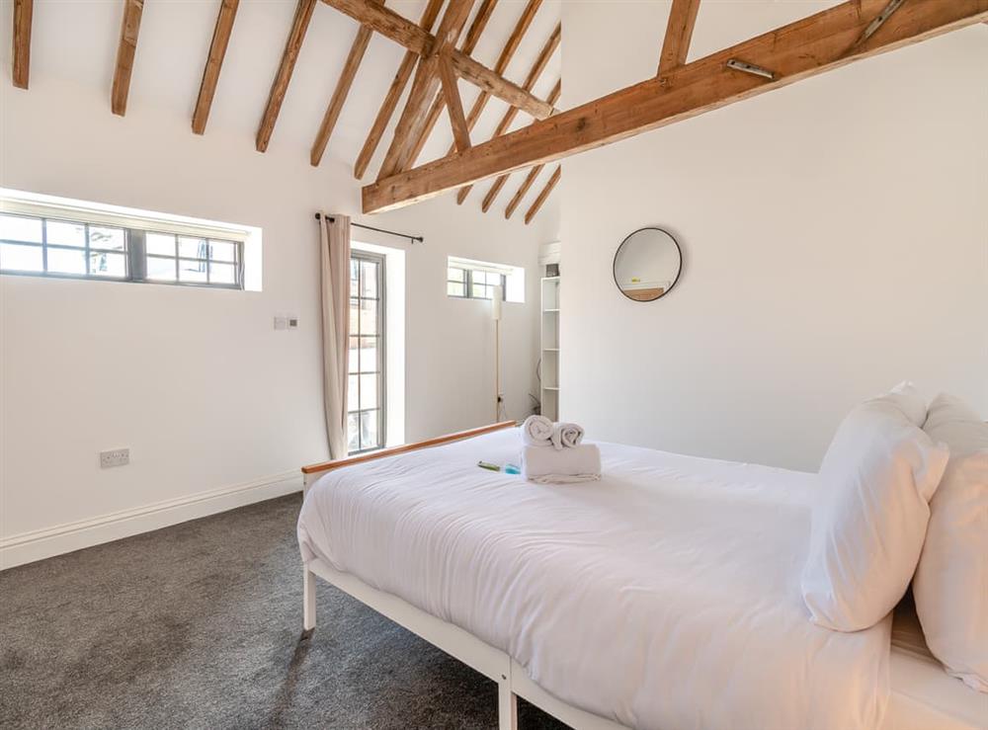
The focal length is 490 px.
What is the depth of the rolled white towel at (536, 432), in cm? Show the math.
Edges: (521, 430), (554, 430)
Real span ≈ 12.7 cm
Apparent span = 554 − 521 = 33 px
Distance from the camera = focal length × real span ÷ apparent span = 490 × 12.7 ÷ 33 = 188.6 cm
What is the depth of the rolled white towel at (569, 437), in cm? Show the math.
Edges: (552, 435), (583, 435)
Real span ≈ 12.5 cm
Apparent span = 583 − 552 = 31 px
Distance from the camera = focal length × real span ÷ apparent span = 490 × 12.5 ÷ 31 = 197.6 cm
